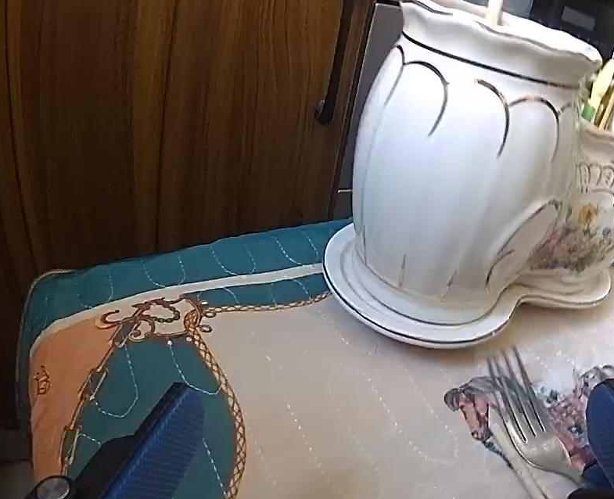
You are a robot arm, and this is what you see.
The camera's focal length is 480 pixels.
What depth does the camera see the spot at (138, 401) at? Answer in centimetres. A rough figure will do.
18 cm.

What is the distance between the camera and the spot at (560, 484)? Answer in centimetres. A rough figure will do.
16 cm.

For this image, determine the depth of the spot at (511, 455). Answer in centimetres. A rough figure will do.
18 cm.

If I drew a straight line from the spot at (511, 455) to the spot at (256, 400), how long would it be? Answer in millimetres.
109 mm.

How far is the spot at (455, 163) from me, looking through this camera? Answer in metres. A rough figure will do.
0.16 m.

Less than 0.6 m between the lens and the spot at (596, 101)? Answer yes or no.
Yes.

